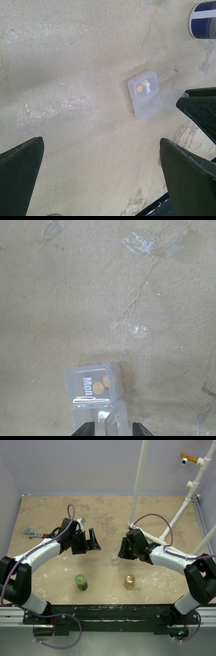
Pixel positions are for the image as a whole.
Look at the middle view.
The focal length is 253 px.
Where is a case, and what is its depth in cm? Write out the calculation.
Position in the image: (79, 392)
Endpoints: (73, 420), (126, 412)
Apparent size = sqrt((126 - 73)**2 + (420 - 412)**2) = 54 px
Real size ~ 4.1 cm
Depth = focal length * real size / apparent size = 253 * 4.1 / 54 = 19.2 cm
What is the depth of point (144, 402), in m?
0.193
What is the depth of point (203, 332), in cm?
17.1
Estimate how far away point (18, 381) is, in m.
0.241
